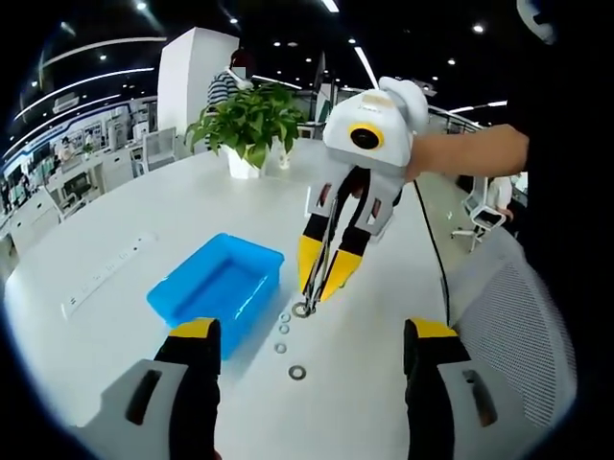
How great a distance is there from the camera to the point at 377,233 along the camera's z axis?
163 mm

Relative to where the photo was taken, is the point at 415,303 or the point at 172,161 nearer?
the point at 415,303

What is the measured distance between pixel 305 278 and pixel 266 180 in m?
0.566

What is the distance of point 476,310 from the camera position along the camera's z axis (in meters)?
0.218

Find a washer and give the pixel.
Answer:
(301, 310)

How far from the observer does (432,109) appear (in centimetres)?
426.4

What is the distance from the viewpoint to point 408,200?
25.73 inches

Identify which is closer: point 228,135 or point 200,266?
point 200,266

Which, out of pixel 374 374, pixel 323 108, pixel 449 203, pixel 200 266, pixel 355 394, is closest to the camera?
pixel 355 394

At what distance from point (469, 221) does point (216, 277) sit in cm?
333.9

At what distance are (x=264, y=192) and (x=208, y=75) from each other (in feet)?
10.084

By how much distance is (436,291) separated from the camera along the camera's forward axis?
30.3 cm

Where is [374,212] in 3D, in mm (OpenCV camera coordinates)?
(54, -16, 168)

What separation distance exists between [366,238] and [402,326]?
0.580 feet

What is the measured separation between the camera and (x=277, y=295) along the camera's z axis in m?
0.280

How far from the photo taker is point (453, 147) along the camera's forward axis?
8.52 inches

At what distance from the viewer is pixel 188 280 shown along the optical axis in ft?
0.805

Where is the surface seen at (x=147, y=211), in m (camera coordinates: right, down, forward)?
(-0.466, -0.054, 0.436)
